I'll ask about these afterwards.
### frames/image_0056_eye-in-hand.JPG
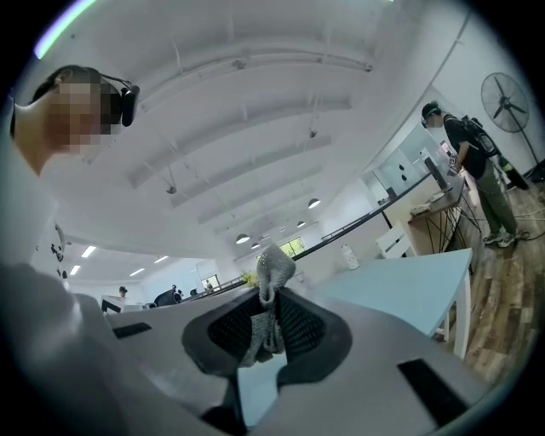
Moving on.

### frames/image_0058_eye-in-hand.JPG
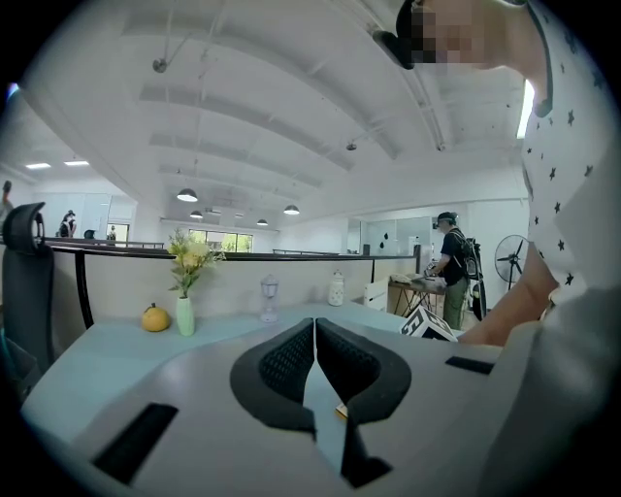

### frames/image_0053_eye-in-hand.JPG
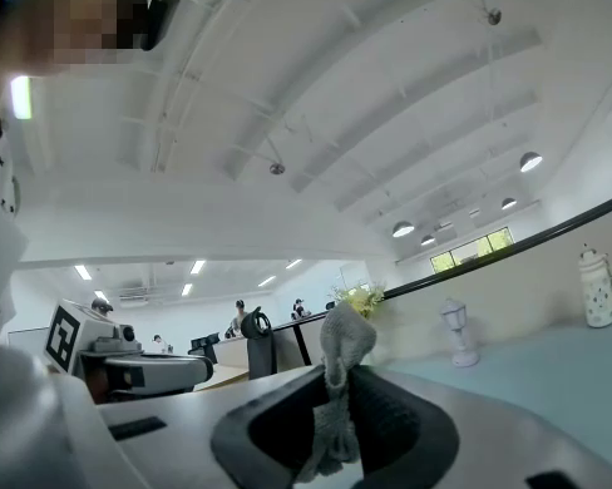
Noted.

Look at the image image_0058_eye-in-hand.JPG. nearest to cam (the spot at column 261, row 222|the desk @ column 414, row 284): desk @ column 414, row 284
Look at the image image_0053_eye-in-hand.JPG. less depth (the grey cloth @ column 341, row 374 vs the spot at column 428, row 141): grey cloth @ column 341, row 374
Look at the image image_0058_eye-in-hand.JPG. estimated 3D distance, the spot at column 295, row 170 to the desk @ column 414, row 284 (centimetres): 460
